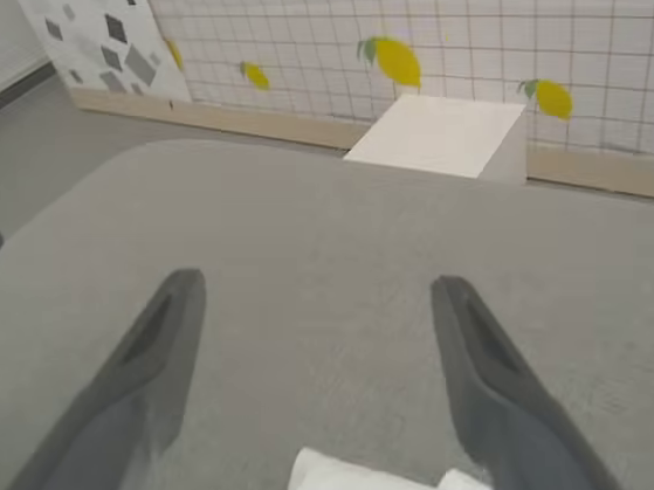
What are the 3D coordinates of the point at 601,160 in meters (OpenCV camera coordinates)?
(0.424, -0.130, 0.906)

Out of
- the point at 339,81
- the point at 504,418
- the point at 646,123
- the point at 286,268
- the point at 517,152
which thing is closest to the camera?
the point at 504,418

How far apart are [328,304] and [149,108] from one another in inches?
51.34

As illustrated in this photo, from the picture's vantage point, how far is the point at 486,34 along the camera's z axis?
34.38 inches

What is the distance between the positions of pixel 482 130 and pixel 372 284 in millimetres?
593

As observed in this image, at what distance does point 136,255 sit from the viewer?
18.31 inches

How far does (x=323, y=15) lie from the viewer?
1009 millimetres

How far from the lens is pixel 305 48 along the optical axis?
108.3cm

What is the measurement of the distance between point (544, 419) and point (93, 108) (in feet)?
5.95

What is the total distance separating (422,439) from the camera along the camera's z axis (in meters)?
0.28

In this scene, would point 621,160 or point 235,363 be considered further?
point 621,160

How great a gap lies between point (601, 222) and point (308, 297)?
19.4 centimetres

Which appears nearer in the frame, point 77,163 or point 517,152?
point 517,152

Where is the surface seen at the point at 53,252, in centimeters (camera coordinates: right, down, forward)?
(-24.5, 0.6, 50.4)

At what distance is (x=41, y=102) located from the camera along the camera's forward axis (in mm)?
1885

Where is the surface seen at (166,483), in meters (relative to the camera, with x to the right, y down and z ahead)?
(-0.083, 0.124, 0.296)

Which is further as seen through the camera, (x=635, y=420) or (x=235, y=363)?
(x=235, y=363)

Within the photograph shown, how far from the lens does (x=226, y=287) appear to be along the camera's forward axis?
40.3 centimetres

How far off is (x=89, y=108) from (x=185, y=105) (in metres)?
0.46

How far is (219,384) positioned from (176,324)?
0.26 meters

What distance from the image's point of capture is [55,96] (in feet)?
6.16

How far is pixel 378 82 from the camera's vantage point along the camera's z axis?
1.04 meters

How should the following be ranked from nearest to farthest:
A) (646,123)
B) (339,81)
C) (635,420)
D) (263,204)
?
(635,420) → (263,204) → (646,123) → (339,81)
